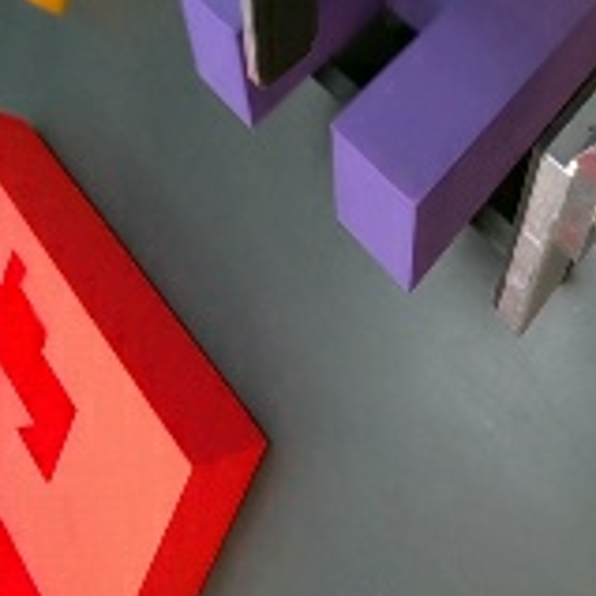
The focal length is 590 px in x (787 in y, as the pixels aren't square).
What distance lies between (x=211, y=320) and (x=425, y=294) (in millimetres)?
113

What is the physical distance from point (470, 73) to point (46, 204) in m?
0.24

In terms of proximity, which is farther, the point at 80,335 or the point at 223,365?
the point at 223,365

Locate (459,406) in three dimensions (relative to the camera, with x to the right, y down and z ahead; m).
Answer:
(0.064, 0.032, 0.229)

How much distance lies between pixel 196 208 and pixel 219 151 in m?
0.03

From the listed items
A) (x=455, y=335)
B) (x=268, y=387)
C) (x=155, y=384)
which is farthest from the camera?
(x=268, y=387)

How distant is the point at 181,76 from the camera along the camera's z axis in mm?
312

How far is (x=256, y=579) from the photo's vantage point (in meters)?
0.28

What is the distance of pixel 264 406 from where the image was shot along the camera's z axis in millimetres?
281

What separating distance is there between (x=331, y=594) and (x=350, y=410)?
2.43 inches

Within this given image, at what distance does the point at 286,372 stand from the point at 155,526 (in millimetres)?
74

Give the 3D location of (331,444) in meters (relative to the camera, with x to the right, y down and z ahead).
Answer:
(0.015, 0.048, 0.261)

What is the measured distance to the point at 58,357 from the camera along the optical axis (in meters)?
0.28

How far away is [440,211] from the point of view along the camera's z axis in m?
0.15

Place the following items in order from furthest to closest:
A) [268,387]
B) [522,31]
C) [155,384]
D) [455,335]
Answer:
[268,387] → [155,384] → [455,335] → [522,31]

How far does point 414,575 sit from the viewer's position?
0.24 meters

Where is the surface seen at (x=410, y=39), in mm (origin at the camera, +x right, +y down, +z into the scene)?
(46, -79, 235)

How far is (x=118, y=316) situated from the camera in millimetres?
279

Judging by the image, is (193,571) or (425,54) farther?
(193,571)

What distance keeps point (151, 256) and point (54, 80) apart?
4.73 inches

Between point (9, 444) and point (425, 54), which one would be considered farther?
point (9, 444)

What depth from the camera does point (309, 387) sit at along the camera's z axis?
0.877 feet

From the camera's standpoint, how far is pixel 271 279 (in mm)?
279
